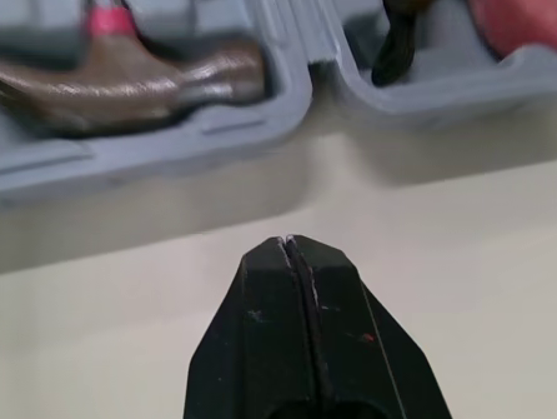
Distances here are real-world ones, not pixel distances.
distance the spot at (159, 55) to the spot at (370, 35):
6.0 centimetres
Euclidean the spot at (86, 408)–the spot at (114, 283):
3.1 centimetres
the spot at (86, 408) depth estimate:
11.4 centimetres
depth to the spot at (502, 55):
15.1 centimetres
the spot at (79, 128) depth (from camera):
11.9 centimetres
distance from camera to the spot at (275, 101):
12.5 centimetres
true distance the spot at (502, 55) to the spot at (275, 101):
7.5 centimetres
